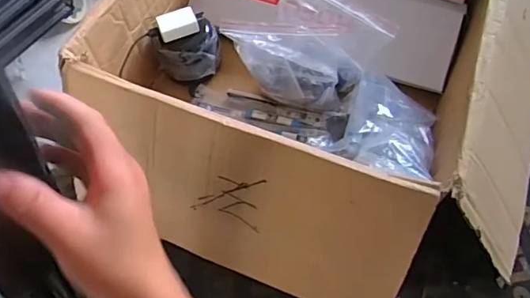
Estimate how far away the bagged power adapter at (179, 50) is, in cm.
69.0
